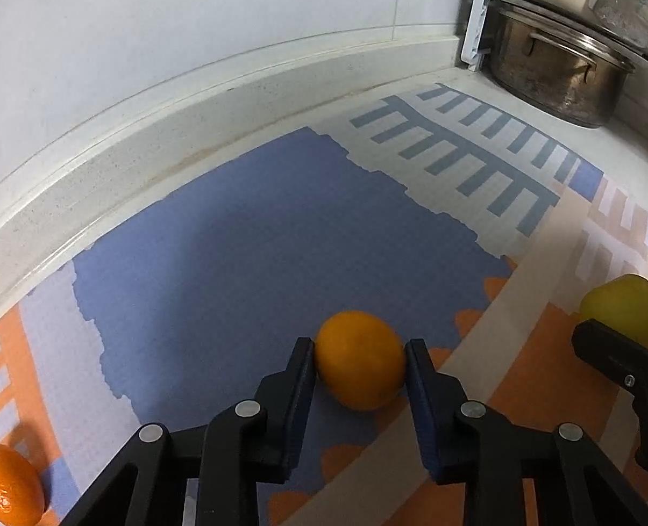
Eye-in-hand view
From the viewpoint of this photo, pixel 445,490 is 94 mm away.
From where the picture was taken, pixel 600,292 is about 108 mm away.
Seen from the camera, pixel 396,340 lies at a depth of 110 mm.
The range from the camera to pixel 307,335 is 137 mm.
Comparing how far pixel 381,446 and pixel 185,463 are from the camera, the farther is pixel 381,446.
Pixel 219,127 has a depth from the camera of 215 mm.
